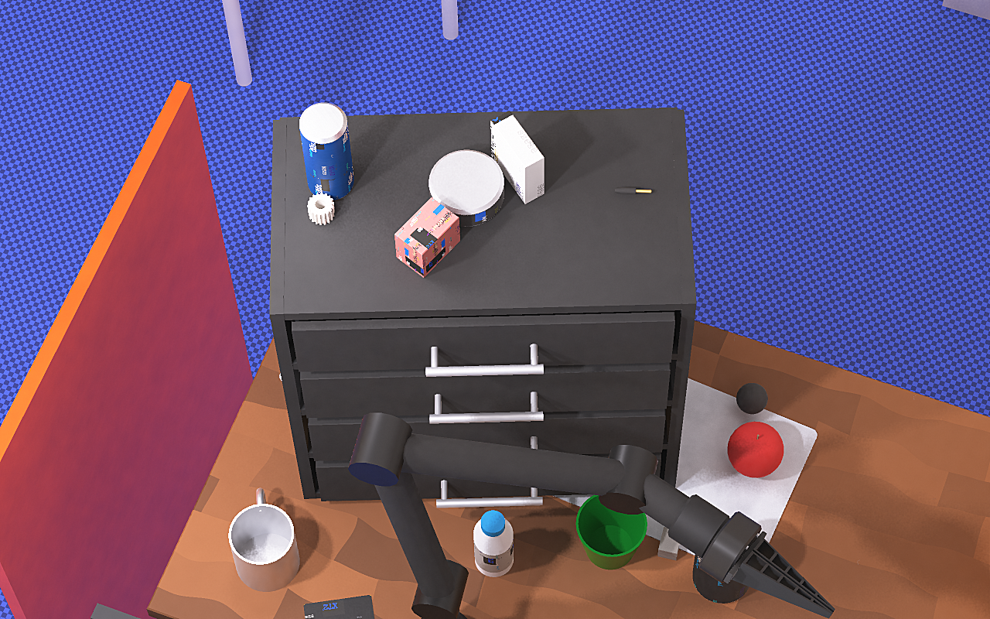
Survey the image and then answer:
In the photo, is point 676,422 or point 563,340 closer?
point 563,340

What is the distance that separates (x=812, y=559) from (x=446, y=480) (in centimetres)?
47.4

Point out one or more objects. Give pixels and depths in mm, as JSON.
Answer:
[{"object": "ball", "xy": [752, 398], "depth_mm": 3486}, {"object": "plug", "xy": [630, 190], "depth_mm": 3075}]

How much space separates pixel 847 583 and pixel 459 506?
0.498 m

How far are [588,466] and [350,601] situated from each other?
53.5 centimetres

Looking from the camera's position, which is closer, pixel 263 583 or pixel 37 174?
pixel 263 583

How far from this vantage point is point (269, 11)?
16.091 feet

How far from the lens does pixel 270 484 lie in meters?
3.483

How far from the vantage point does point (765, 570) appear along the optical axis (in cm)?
300.5

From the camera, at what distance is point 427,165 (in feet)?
10.176

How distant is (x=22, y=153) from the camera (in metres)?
4.773

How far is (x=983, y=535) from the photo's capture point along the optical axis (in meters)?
3.439

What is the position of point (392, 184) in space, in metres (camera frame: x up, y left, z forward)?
(0.143, 0.117, 3.091)

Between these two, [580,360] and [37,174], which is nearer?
[580,360]

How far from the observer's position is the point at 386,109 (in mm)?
4806

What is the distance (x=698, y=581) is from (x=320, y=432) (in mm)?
513

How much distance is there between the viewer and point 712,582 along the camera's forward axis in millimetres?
3340

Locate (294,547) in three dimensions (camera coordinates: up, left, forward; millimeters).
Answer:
(-296, 249, 3367)
